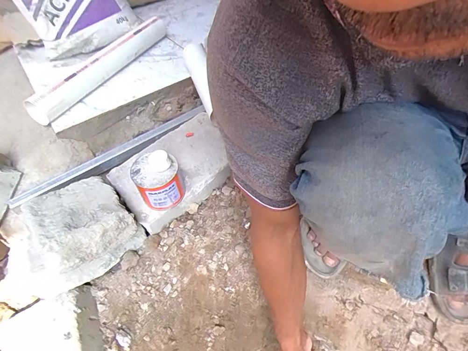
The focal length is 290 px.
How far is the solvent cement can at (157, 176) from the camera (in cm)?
64.7
